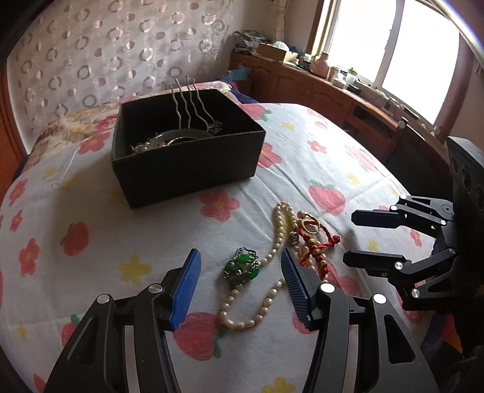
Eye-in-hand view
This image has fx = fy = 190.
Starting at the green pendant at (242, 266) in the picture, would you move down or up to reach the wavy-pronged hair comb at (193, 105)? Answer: Up.
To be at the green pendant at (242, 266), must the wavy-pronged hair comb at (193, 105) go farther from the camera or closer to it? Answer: Closer.
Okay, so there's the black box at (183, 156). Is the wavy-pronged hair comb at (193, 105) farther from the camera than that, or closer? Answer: Farther.
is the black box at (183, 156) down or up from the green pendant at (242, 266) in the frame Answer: Up.
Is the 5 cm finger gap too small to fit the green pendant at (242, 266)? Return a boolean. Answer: False
